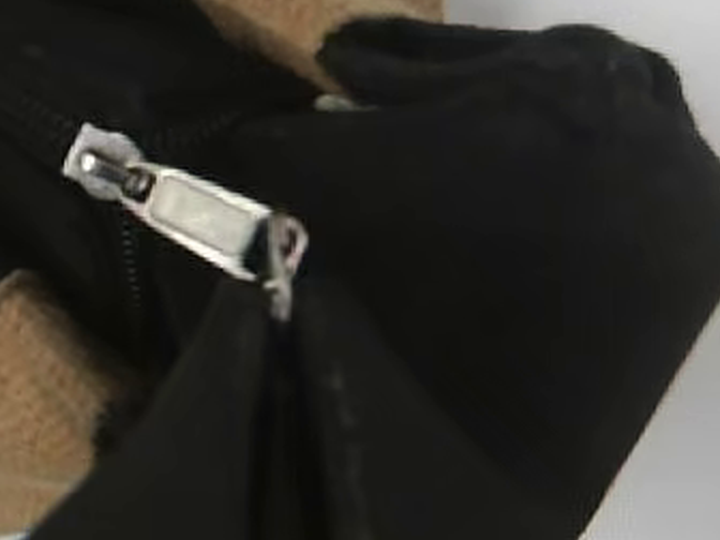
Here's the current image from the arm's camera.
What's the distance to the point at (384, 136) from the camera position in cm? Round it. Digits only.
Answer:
14
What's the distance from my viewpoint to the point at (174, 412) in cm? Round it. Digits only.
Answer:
9
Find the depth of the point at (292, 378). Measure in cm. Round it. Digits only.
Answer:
11
